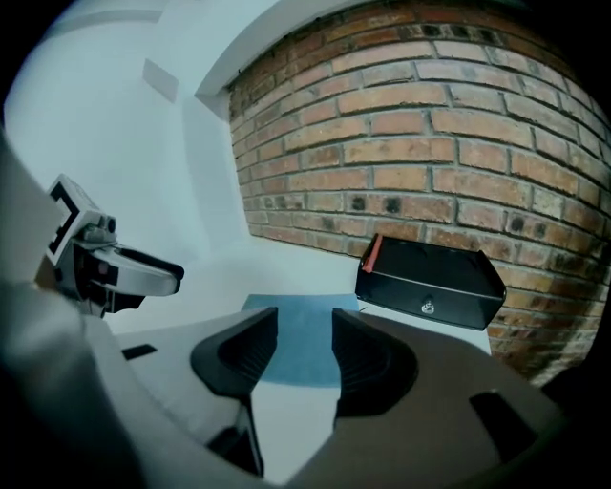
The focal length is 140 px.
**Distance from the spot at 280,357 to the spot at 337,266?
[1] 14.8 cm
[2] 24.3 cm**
2

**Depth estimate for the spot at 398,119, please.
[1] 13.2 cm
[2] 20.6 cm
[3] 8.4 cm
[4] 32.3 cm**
2

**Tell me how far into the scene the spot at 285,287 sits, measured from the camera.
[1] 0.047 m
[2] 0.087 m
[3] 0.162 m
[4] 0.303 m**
4

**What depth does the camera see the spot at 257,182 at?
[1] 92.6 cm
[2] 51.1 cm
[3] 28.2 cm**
2

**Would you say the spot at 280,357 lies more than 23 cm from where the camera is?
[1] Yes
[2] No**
2

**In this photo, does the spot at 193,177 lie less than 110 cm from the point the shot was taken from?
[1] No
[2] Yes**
2

